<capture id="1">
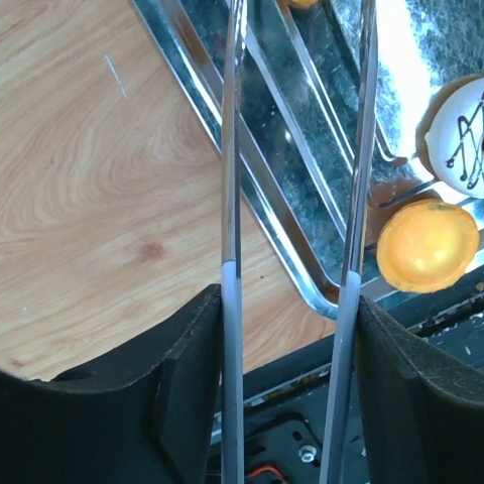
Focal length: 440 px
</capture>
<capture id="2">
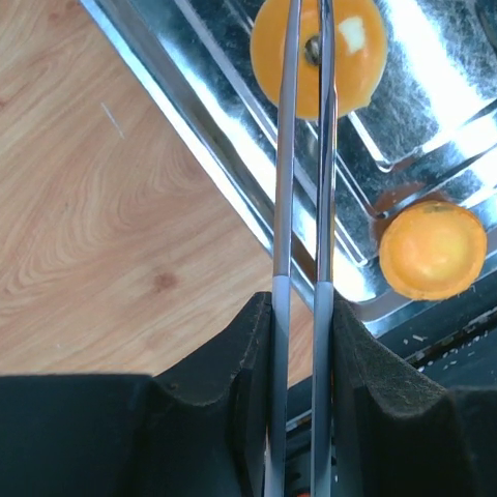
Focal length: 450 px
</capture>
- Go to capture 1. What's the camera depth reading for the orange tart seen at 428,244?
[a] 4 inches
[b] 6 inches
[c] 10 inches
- c
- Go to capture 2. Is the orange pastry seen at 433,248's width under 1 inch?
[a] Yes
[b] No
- b
